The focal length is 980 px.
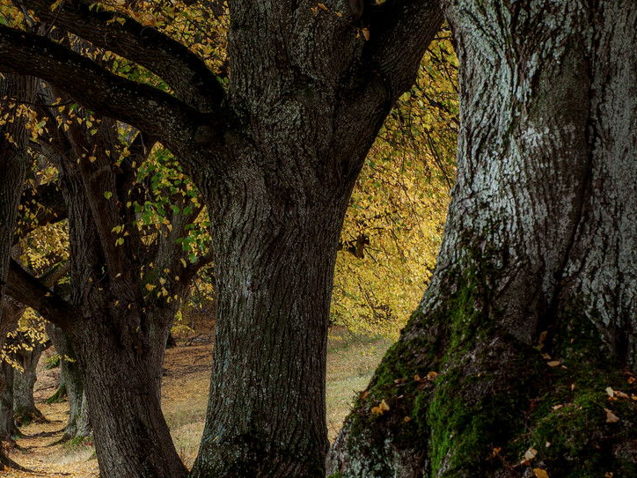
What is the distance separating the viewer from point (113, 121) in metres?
12.4

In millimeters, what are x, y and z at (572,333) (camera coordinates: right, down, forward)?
(1169, 439, 4889)

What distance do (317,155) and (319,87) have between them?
543 mm

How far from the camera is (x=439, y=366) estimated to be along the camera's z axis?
501 cm

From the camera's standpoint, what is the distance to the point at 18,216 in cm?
1502

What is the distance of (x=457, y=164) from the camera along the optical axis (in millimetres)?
5248

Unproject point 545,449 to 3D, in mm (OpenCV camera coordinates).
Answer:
(973, 917, 4543)

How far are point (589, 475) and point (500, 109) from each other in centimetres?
183

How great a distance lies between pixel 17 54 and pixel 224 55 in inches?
135

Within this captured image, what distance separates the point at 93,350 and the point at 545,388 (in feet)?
26.0

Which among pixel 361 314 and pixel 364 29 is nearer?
pixel 364 29

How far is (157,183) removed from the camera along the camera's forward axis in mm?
10893

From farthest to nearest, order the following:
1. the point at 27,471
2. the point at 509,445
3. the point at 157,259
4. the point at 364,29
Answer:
the point at 27,471 → the point at 157,259 → the point at 364,29 → the point at 509,445

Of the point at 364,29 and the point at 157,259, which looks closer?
the point at 364,29

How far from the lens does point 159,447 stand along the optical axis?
460 inches

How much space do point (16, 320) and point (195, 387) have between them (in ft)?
68.7

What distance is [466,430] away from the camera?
185 inches

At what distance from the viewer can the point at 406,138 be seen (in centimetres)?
1203

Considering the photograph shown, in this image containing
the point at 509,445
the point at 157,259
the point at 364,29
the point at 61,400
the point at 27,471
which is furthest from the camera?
the point at 61,400

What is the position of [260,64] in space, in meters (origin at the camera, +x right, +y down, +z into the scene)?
(-0.47, -1.42, 8.01)

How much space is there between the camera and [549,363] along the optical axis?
484 cm

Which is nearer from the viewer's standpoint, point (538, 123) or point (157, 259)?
point (538, 123)

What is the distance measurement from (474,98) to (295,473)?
3.81 m
